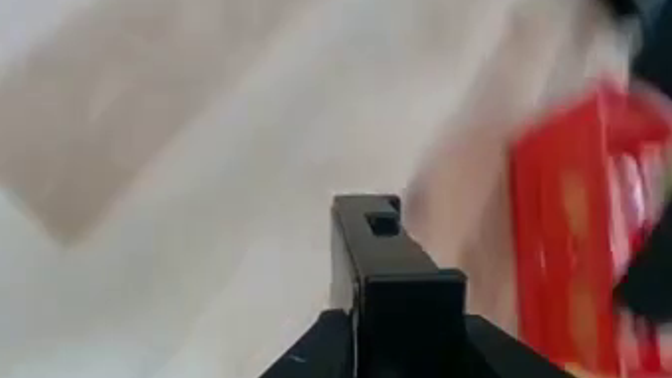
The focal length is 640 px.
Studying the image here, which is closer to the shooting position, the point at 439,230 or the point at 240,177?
the point at 240,177

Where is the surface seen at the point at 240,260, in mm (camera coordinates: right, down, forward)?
(-32, 25, 219)

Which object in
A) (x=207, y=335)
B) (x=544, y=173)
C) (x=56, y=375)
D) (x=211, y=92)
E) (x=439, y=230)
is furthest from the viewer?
(x=544, y=173)

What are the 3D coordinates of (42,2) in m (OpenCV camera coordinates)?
(-0.086, -0.054, 0.192)

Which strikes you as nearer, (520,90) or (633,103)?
(633,103)

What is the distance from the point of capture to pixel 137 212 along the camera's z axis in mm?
198

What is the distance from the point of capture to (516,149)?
34.6 cm

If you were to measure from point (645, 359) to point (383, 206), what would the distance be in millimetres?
247

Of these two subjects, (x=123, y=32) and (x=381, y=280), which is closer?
(x=381, y=280)

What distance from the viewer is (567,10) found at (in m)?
0.430

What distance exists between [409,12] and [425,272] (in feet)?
0.779

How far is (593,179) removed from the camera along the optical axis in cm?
30.2

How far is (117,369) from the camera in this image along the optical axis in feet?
0.603

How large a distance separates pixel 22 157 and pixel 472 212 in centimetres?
20.6

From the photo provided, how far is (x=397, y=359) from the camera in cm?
9.3

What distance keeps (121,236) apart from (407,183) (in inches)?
5.31

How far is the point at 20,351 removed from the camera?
0.168 metres

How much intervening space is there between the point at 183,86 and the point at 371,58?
98mm

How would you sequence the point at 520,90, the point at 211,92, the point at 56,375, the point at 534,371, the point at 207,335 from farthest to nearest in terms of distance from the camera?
the point at 520,90, the point at 211,92, the point at 207,335, the point at 56,375, the point at 534,371

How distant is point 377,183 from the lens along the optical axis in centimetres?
27.3

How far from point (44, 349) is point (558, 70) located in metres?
0.339

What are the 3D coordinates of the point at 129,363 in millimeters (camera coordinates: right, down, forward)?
(-61, 52, 187)

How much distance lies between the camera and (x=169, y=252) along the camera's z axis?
0.202m
